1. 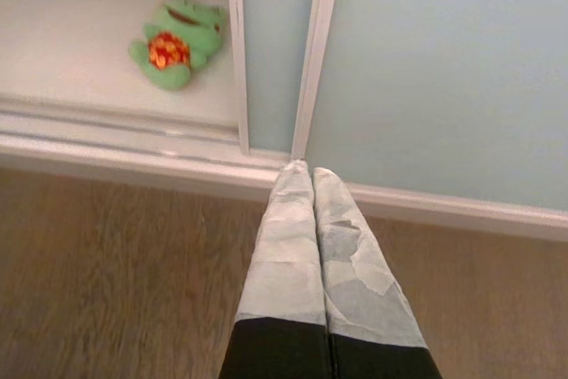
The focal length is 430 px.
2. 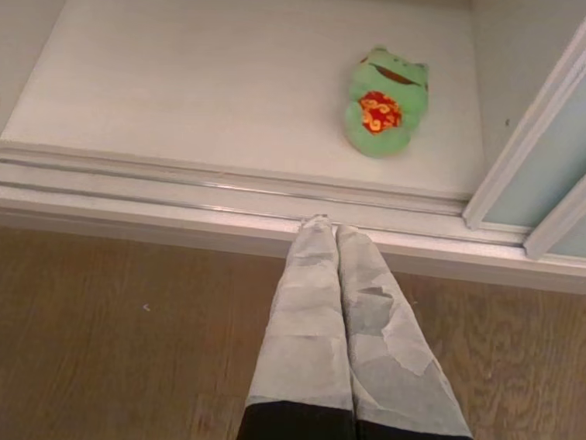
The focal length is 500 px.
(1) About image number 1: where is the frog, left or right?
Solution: left
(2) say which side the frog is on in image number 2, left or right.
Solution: right
